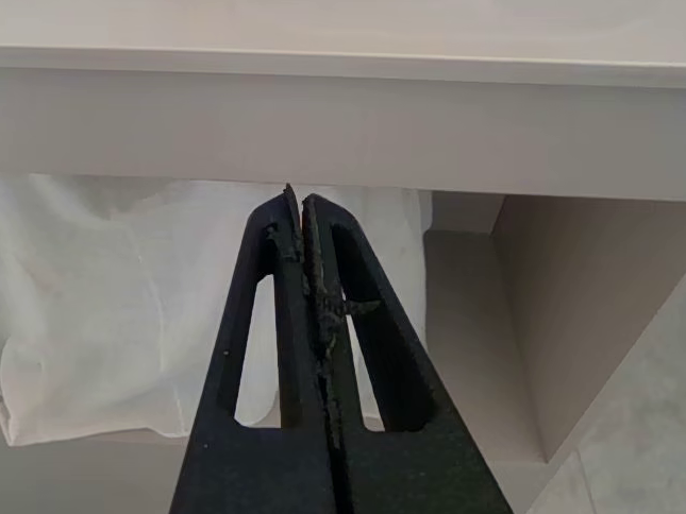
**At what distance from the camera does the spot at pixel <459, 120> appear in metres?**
0.420 m

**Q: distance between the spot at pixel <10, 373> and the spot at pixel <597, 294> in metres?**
0.600 m

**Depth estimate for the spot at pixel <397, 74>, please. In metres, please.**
0.389 m

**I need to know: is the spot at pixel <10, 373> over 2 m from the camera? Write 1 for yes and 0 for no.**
0

